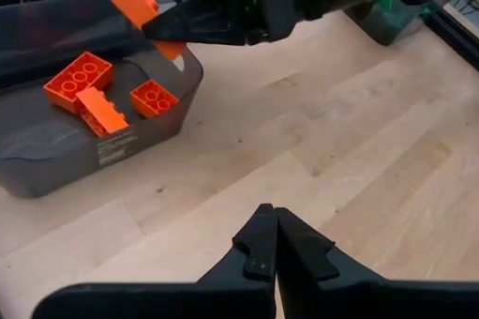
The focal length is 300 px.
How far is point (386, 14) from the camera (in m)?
0.539
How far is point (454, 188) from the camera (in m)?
0.437
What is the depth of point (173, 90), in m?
0.340
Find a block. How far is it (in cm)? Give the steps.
Pixel: (154, 99)
Opposite edges: (136, 109), (165, 89)
Size in the image = √((165 − 136)² + (109 − 89)²) = 35 px
True size ≈ 3.8 cm
Distance from the camera = focal length × true size ÷ size in the image = 300 × 3.8 ÷ 35 = 32.6 cm
